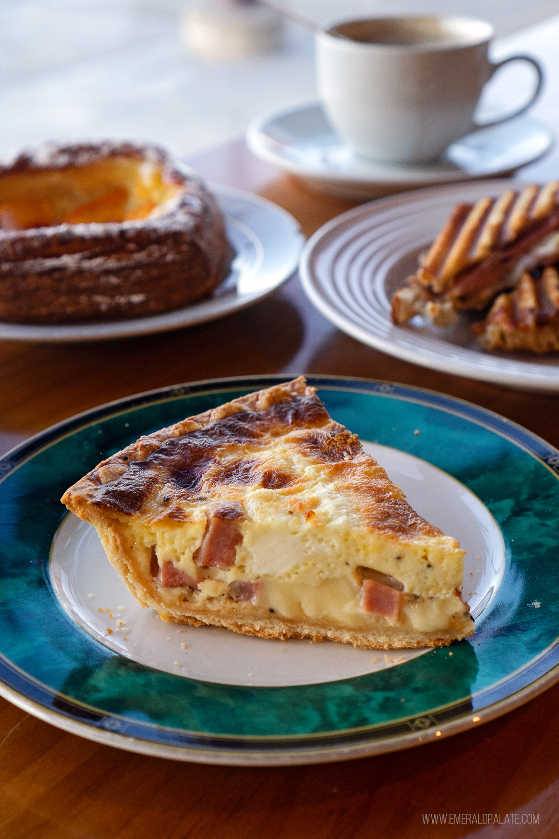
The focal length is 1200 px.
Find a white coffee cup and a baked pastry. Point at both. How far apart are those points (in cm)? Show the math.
White coffee cup: at (407, 83), depth ≈ 56.7 cm
Baked pastry: at (273, 528), depth ≈ 33.6 cm
Gap across the image ≈ 19.9 cm
Depth gap = 56.7 - 33.6 = 23.1 cm
Straight-line distance = sqrt(gap across the image^2 + depth gap^2) = sqrt(19.9^2 + 23.1^2) = 30.5 cm
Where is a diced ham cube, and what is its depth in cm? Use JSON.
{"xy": [221, 539], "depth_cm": 34.0}
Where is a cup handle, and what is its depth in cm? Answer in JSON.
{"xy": [529, 100], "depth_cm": 62.7}
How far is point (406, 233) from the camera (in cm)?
52.7
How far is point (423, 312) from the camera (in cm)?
47.4
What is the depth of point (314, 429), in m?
0.377
